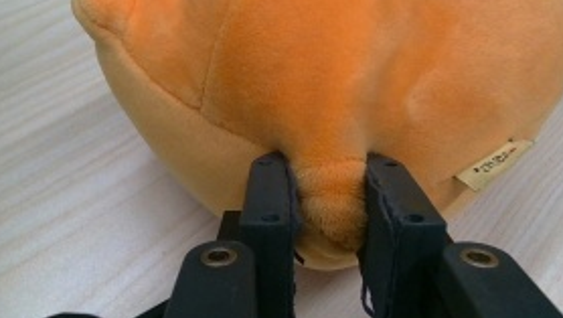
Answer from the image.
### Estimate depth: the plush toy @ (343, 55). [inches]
3.8 in

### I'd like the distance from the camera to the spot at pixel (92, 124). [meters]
0.178 m

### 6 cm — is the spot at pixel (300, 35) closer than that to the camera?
no

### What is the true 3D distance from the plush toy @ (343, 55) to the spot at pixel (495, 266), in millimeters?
52 mm

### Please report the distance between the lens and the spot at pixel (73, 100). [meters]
0.185 m

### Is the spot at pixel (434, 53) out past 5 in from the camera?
no

